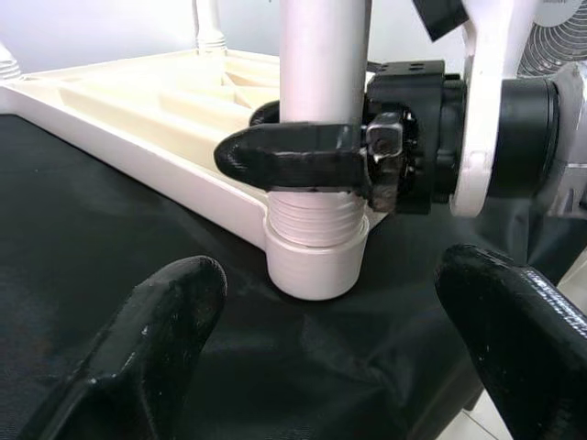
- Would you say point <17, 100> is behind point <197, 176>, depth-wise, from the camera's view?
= yes
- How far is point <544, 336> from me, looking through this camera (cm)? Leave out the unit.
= 6.3
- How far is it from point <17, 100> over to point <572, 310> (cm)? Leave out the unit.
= 44.9
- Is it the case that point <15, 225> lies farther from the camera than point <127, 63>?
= no
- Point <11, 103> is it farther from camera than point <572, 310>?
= yes
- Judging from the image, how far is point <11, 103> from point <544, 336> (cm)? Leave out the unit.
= 46.3
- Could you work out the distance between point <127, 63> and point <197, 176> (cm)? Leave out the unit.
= 30.9
